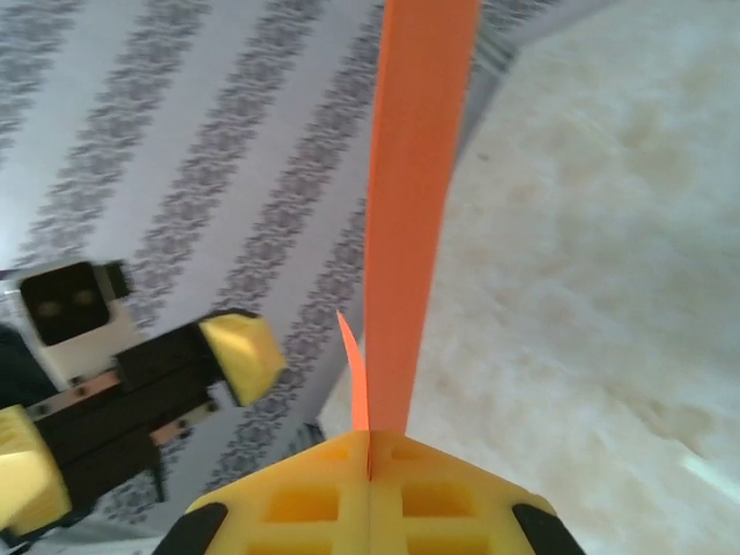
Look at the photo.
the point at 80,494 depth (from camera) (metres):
0.233
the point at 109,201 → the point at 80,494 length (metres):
0.532
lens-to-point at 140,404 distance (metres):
0.263
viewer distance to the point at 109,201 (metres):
0.656
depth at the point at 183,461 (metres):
0.764
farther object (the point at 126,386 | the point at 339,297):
point at 339,297
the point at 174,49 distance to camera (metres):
0.646
